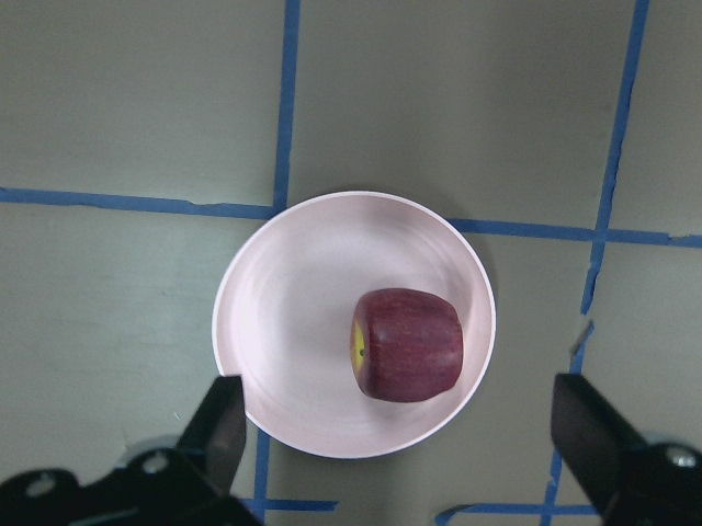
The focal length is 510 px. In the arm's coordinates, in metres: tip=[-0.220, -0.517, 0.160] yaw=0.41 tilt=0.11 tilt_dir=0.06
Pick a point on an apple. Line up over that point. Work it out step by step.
Apple: pixel (406, 329)
Going straight down, the gripper lands at: (350, 243)
Gap right in the picture: about 0.029 m
Gap up in the picture: about -0.040 m
Picture right, in the arm's axes = (cos(yaw), sin(yaw)) = (cos(0.41), sin(0.41)) = (0.917, 0.399)
Picture up, in the arm's axes = (-sin(yaw), cos(yaw)) = (-0.399, 0.917)
Move = gap right * picture right + gap up * picture up = 0.029 * (0.917, 0.399) + (-0.040) * (-0.399, 0.917) = (0.043, -0.025) m
New position = tip + move = (-0.220, -0.517) + (0.043, -0.025) = (-0.177, -0.542) m
Length of the move = sqrt(0.043^2 + (-0.025)^2) = 0.050 m
Lined up already (within 0.02 m)? 0.050 >= 0.02, so no
